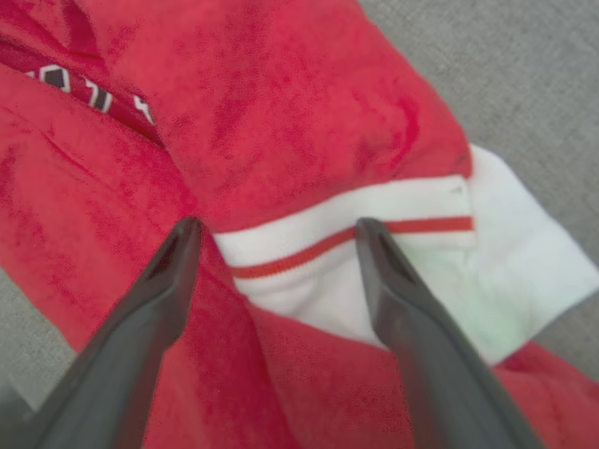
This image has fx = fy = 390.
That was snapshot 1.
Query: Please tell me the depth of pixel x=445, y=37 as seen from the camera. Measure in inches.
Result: 5 in.
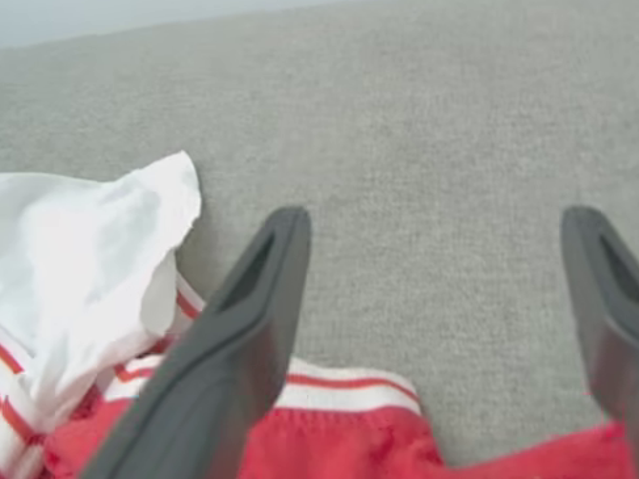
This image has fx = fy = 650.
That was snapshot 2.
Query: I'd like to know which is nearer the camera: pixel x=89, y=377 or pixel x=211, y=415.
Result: Pixel x=211, y=415.
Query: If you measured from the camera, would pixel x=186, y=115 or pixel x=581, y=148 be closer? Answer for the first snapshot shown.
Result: Pixel x=186, y=115.
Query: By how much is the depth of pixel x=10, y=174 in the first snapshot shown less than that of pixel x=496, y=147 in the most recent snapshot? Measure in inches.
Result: 6 in.
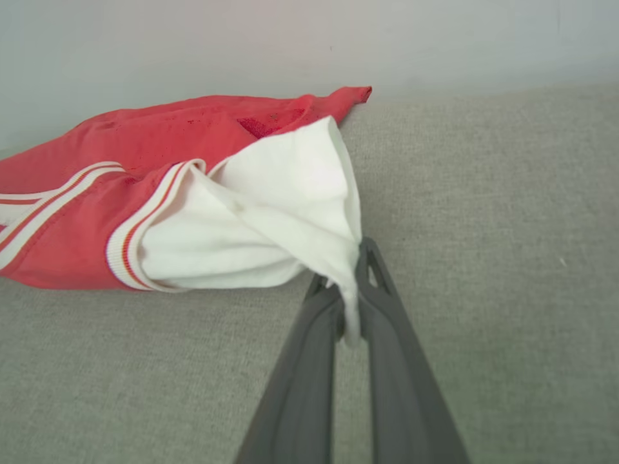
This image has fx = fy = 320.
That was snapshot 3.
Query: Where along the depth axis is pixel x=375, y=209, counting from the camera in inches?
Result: 7 in.
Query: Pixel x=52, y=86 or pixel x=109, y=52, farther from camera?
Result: Pixel x=52, y=86.
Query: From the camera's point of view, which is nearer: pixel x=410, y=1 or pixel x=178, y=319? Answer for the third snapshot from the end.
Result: Pixel x=178, y=319.
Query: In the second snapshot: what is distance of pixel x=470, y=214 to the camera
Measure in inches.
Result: 10 in.
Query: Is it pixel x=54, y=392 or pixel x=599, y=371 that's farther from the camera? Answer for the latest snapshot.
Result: Pixel x=54, y=392.
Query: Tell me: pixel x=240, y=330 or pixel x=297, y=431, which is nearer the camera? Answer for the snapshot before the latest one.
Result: Pixel x=240, y=330.
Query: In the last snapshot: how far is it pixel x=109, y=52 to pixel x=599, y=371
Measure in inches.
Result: 22 in.
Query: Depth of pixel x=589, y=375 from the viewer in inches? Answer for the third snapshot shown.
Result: 4 in.
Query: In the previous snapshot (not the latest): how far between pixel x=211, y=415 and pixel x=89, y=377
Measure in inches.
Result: 6 in.
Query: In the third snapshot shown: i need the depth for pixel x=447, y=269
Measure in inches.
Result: 6 in.
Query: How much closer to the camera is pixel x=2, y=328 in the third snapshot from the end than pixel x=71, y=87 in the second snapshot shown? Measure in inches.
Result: 12 in.
